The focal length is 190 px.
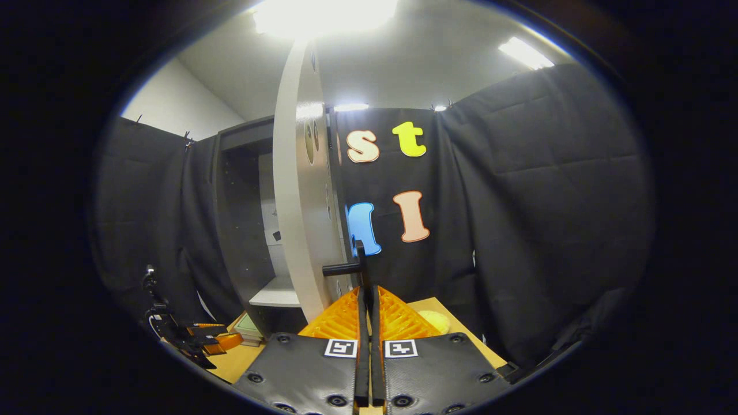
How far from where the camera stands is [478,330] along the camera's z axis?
737 millimetres

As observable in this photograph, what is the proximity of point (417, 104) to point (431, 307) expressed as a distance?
4.896ft

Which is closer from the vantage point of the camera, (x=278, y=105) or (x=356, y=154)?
(x=278, y=105)

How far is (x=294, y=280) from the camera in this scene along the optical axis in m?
0.106

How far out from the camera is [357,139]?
3.135ft

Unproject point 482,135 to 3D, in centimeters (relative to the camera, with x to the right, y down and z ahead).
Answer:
(60.0, -46.5, 76.8)

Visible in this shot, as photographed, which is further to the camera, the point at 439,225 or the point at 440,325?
the point at 439,225

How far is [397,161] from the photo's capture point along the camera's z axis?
99.8 centimetres

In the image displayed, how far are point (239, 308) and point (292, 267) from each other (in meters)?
1.227

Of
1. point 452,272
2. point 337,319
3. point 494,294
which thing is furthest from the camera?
point 452,272

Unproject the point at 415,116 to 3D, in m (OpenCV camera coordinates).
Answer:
(0.306, -0.729, 1.053)

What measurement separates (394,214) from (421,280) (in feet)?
1.533

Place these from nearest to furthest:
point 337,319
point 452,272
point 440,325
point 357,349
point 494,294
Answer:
1. point 357,349
2. point 337,319
3. point 440,325
4. point 494,294
5. point 452,272

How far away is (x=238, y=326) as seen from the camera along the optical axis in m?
0.463

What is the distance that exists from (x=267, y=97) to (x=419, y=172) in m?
2.506

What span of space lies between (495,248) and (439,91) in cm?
126.0

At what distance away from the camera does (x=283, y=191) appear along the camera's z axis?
104 mm

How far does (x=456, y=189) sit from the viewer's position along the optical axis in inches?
37.65

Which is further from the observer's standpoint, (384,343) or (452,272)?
(452,272)

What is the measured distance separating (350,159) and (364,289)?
90.5cm

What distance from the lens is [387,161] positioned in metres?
0.987

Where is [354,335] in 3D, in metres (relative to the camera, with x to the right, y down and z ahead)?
(-0.008, 0.069, 0.072)

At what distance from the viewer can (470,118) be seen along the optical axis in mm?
817
